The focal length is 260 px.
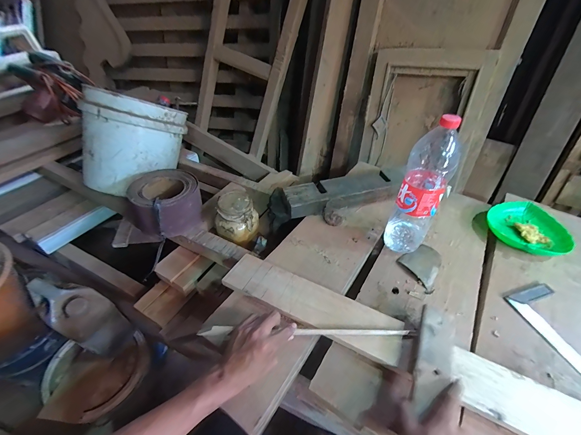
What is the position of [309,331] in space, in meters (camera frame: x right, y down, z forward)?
(0.034, 0.200, 0.458)

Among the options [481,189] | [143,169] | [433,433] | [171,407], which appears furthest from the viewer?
[481,189]

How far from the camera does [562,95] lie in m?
0.79

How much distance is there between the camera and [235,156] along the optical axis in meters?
1.34

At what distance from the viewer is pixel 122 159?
31.72 inches

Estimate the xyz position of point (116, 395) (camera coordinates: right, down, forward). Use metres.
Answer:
(-0.515, 0.529, 0.771)

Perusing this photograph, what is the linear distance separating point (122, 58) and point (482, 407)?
1.63 metres

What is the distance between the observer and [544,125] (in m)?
0.84

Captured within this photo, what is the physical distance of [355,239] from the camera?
0.66 metres

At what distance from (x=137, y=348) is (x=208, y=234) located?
473 millimetres

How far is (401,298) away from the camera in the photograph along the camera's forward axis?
1.791ft

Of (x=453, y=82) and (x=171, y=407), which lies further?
(x=453, y=82)

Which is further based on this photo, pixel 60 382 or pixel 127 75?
pixel 127 75

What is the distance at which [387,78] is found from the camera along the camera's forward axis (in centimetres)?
86.3

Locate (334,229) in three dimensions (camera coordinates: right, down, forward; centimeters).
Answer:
(11.6, 3.2, 68.4)

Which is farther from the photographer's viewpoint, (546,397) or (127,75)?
(127,75)

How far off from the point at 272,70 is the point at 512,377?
1.10m

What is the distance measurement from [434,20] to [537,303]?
2.716ft

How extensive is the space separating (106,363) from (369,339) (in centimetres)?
82.7

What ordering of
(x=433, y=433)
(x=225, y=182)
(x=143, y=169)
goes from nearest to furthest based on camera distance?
(x=433, y=433) → (x=143, y=169) → (x=225, y=182)

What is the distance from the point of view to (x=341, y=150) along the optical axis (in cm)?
104.2

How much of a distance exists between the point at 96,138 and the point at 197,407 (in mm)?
759

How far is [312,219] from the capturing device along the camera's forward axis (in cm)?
70.9
